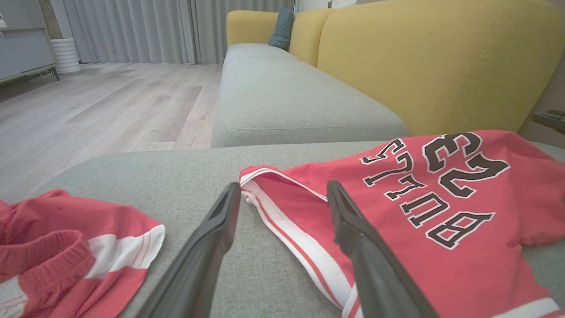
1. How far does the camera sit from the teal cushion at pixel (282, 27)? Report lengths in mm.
roughly 2135 millimeters
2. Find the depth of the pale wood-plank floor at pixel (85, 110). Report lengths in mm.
roughly 1481 millimeters
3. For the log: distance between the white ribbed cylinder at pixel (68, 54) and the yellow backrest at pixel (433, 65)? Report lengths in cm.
roughly 337.3 centimeters
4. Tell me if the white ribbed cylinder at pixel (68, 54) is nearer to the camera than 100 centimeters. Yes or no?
no
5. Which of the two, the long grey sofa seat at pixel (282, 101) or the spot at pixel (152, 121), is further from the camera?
the spot at pixel (152, 121)
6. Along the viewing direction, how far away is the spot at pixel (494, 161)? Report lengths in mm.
roughly 254 millimeters
